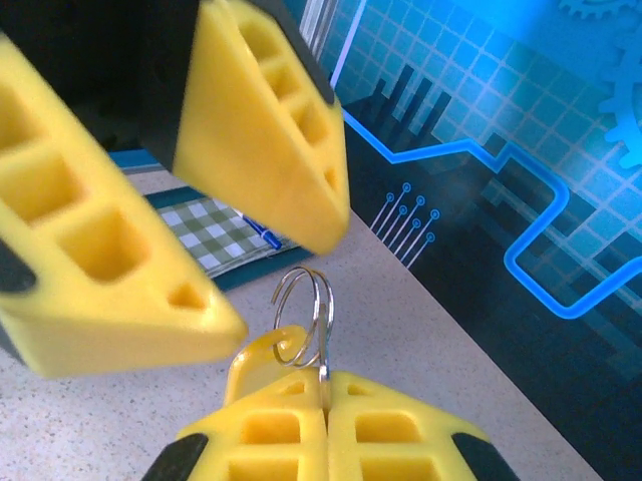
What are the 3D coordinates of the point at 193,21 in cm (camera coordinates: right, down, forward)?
(-3.0, -5.1, 8.9)

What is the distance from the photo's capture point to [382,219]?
774mm

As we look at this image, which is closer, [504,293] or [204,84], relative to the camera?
[204,84]

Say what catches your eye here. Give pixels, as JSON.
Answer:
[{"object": "silver split ring", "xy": [301, 309]}, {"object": "small grey metal key", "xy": [322, 353]}, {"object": "blue pen", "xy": [266, 235]}]

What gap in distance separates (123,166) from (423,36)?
0.551 m

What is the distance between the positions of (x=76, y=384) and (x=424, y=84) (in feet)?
2.110

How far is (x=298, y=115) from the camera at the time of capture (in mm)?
99

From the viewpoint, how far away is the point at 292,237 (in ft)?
0.365

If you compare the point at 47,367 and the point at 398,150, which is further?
the point at 398,150

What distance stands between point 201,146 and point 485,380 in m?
0.639

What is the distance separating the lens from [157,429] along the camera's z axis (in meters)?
0.421

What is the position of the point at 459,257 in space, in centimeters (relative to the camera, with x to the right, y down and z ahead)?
(23.3, 2.1, 66.5)

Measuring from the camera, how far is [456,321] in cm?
69.6

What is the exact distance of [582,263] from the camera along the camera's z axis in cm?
53.0

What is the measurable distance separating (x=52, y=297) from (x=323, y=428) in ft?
0.151

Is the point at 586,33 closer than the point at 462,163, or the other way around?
the point at 586,33

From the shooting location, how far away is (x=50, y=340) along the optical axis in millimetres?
58

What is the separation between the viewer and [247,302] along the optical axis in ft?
1.887
